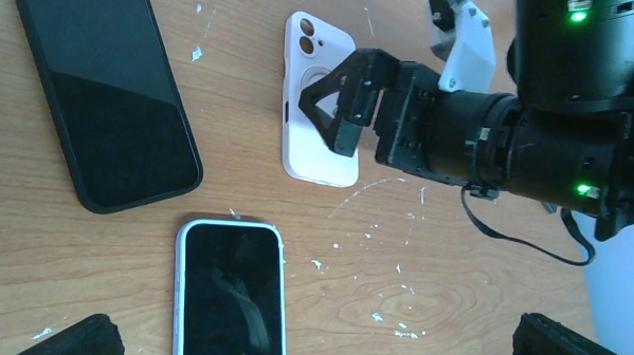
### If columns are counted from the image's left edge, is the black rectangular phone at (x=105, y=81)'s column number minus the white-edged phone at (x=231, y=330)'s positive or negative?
negative

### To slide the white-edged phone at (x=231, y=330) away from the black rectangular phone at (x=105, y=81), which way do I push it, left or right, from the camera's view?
right

